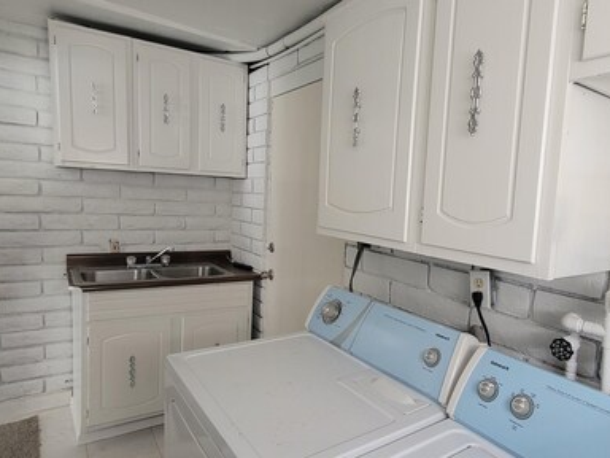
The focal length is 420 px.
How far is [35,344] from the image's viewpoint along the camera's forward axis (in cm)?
277

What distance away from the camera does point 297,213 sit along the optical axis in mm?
2392

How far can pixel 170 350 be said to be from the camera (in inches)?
99.3

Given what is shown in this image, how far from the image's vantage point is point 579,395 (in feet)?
2.70

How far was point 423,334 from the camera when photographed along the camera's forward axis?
48.4 inches

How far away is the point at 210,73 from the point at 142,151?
63 centimetres

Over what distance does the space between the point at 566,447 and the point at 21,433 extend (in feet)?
8.96

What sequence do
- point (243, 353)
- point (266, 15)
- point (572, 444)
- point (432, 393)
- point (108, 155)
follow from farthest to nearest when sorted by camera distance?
point (108, 155), point (266, 15), point (243, 353), point (432, 393), point (572, 444)

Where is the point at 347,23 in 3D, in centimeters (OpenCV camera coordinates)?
(15, -69, 141)

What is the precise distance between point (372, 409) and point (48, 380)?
243 centimetres

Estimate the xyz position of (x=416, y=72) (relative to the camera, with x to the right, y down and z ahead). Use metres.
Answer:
(0.31, -0.43, 1.13)

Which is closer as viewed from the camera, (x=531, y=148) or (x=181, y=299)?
(x=531, y=148)

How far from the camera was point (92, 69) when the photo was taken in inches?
98.1

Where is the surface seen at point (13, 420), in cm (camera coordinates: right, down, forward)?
(-158, 107, 268)

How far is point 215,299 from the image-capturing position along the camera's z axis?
2.62 meters

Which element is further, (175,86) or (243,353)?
(175,86)

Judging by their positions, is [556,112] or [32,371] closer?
[556,112]

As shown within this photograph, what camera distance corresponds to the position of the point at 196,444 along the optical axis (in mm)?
1199

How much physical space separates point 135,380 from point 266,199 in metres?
1.21

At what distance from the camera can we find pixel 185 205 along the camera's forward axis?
10.1 ft

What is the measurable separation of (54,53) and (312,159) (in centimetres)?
141

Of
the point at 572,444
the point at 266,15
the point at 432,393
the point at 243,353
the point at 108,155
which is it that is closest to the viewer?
the point at 572,444

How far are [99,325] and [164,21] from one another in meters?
1.61
